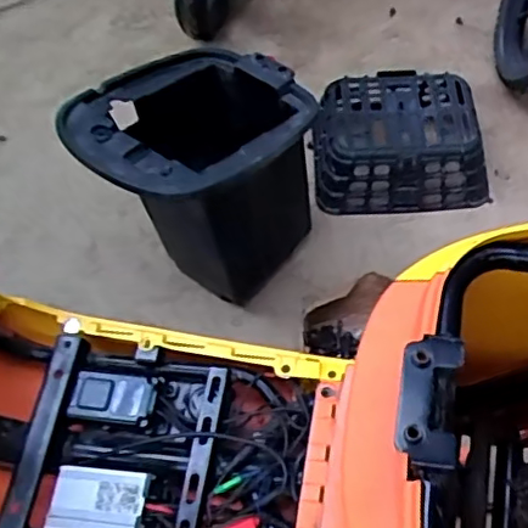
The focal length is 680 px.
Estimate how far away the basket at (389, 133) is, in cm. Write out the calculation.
Edge pixels: (309, 145), (483, 145)
Physical span: about 31.5 cm
Span in the image = 483 - 309 = 174 px
Distance from the camera = focal length * physical span / span in the image = 680 * 31.5 / 174 = 123.1 cm
